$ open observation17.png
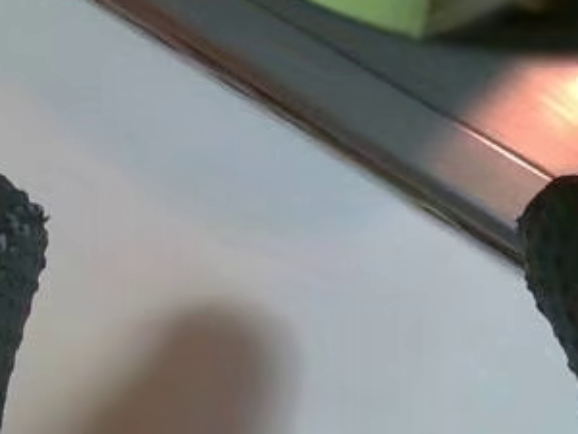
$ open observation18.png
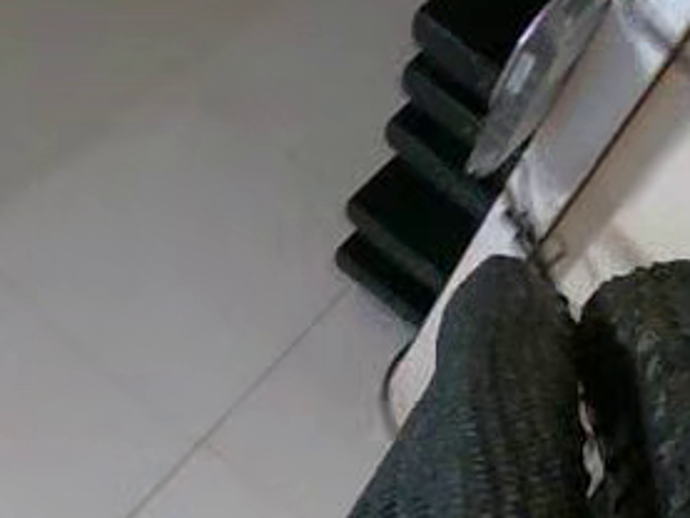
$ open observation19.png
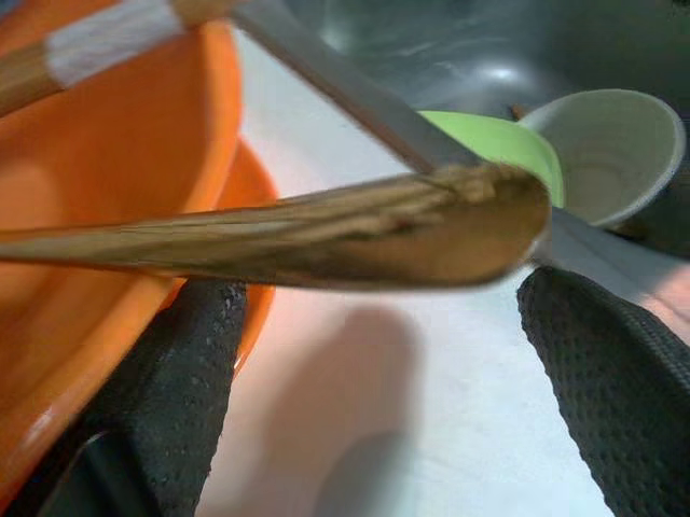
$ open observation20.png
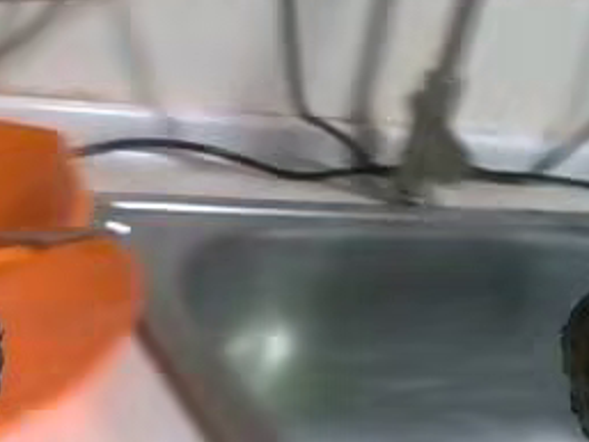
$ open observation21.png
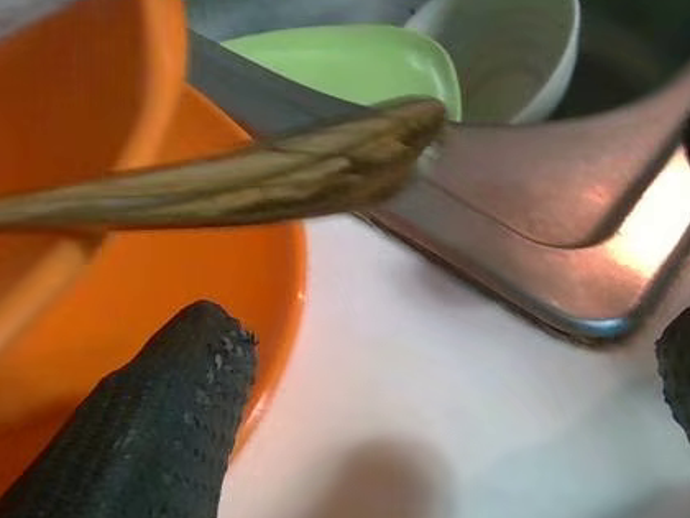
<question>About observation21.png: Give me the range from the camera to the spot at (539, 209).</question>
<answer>Approximately 18.6 cm.</answer>
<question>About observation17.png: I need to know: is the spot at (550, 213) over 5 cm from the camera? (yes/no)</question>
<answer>Yes.</answer>
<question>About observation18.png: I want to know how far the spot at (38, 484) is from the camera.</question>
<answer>Approximately 90.5 cm.</answer>
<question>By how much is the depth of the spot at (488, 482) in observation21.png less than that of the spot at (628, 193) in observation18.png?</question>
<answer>42.3 cm.</answer>
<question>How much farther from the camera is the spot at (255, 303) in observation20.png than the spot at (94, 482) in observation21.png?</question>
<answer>49.4 cm.</answer>
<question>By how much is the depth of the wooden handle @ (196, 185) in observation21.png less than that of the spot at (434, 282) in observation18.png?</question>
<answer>71.2 cm.</answer>
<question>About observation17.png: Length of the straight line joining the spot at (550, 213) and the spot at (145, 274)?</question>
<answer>Approximately 7.7 cm.</answer>
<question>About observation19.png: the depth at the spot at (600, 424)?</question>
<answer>Approximately 7.0 cm.</answer>
